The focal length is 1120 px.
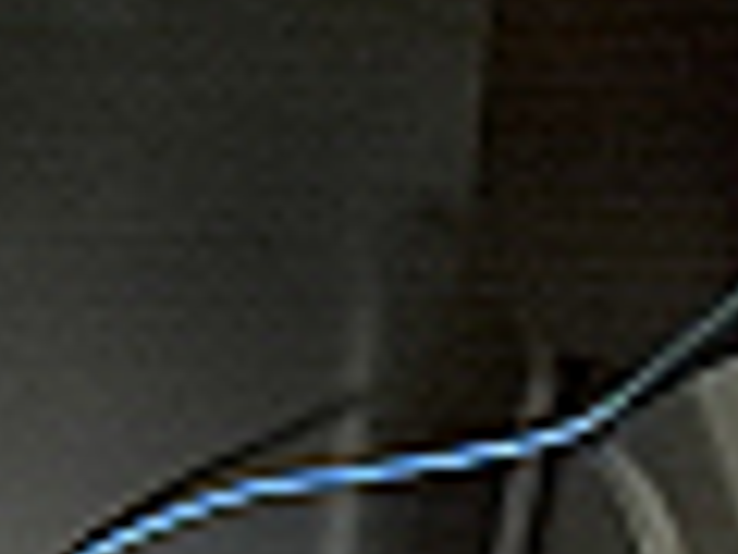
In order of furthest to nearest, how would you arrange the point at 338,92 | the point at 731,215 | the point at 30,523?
the point at 731,215 → the point at 338,92 → the point at 30,523

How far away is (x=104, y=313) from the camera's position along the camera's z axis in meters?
0.322

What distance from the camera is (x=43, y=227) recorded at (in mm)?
315

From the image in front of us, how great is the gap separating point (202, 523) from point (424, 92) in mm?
160

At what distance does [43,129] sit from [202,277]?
66 mm

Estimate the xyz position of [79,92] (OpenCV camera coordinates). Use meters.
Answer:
(-0.086, -0.055, 0.324)

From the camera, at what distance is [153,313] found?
33.0 cm

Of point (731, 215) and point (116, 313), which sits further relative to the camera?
point (731, 215)

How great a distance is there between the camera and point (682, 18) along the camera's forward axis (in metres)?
0.533

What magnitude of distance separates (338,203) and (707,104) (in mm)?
236

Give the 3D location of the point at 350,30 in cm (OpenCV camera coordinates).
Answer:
(-0.6, -8.2, 37.3)

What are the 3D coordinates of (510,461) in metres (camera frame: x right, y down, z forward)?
(0.040, 0.054, 0.350)

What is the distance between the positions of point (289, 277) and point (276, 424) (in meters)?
0.045

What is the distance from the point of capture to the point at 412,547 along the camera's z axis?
352 mm

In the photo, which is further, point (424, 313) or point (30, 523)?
point (424, 313)

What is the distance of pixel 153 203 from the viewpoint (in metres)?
0.333

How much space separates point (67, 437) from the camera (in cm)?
31.4

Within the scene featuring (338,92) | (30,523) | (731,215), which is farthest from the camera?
(731,215)

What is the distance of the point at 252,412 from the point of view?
1.123 feet

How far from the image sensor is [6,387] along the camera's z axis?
0.306m

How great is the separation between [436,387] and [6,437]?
136 millimetres

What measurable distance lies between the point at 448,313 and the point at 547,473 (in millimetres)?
58

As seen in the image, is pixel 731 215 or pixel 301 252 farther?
pixel 731 215
